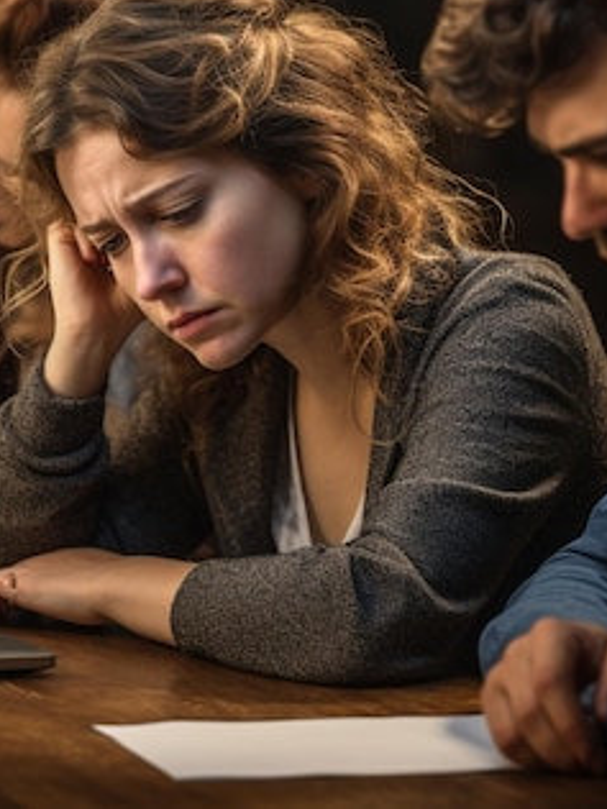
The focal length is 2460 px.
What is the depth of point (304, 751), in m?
1.70
